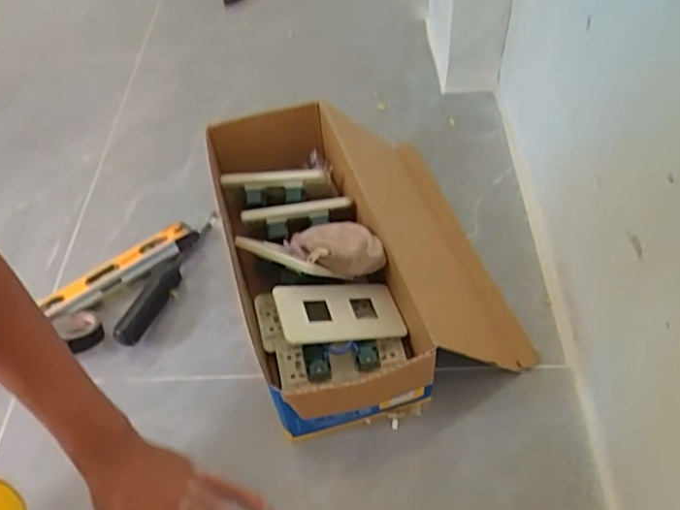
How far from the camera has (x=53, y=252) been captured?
0.728 meters

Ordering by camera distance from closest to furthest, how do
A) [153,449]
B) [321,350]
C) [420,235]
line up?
[153,449], [321,350], [420,235]

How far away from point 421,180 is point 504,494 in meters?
0.368

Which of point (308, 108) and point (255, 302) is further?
point (308, 108)

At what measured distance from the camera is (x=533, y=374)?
54.6 cm

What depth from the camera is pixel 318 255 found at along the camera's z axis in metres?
0.544

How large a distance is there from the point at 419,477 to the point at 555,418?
5.38 inches

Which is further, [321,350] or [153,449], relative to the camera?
[321,350]

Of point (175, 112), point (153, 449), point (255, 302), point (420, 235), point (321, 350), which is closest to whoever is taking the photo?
point (153, 449)

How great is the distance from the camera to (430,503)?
470 millimetres

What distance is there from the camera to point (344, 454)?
1.661ft

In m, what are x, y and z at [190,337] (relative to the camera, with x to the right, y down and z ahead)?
(-0.156, 0.087, 0.600)

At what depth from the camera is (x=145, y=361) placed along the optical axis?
0.583 meters

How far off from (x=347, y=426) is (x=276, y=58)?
0.742 meters

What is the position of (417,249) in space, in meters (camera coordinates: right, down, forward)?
(0.088, -0.005, 0.661)

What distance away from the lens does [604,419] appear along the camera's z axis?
0.492 m

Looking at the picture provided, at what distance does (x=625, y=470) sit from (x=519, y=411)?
101mm

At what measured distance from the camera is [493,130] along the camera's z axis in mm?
783

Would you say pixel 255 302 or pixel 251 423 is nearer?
pixel 251 423

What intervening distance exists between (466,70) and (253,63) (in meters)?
0.402

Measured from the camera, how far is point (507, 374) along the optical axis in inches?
21.52

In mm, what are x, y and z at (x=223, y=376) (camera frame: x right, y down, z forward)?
(-114, 120, 560)

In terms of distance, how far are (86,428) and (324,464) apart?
200mm
